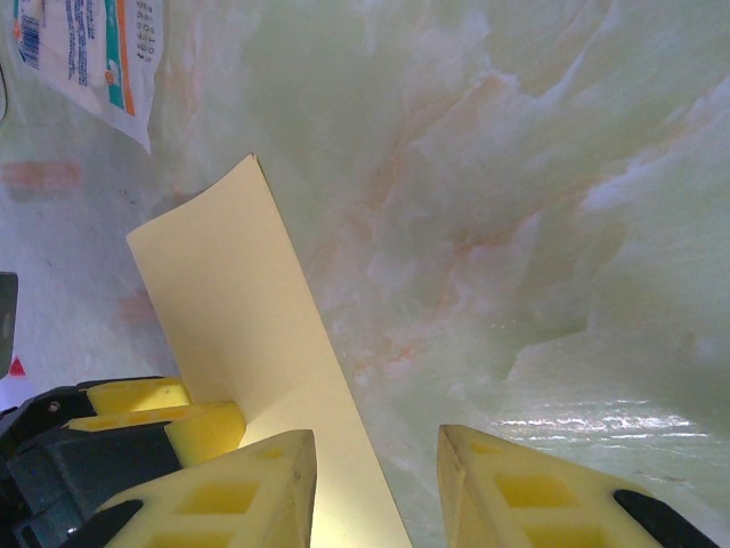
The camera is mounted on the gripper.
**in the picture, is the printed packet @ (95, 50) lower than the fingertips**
No.

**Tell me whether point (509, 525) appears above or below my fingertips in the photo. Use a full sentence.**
Point (509, 525) appears below the fingertips in the photo.

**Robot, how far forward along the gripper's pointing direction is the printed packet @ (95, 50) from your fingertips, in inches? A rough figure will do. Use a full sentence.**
The approach depth from the fingertips to the printed packet @ (95, 50) is about 6 inches.

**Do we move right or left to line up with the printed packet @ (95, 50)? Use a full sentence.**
For alignment with the printed packet @ (95, 50), the direction of travel is left.

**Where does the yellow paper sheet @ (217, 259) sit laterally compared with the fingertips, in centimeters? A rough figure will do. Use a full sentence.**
I need to move sideways to line up with the yellow paper sheet @ (217, 259), and the move is 7 centimeters to the left.

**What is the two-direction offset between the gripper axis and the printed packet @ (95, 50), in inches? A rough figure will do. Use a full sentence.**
The sideways and vertical offset from the gripper's axis to the printed packet @ (95, 50) is 5 inches to the left and 3 inches up.

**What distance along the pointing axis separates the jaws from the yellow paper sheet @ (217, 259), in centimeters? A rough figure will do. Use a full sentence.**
Along the tool axis, the yellow paper sheet @ (217, 259) sits beyond the tool tip by 11 centimeters.

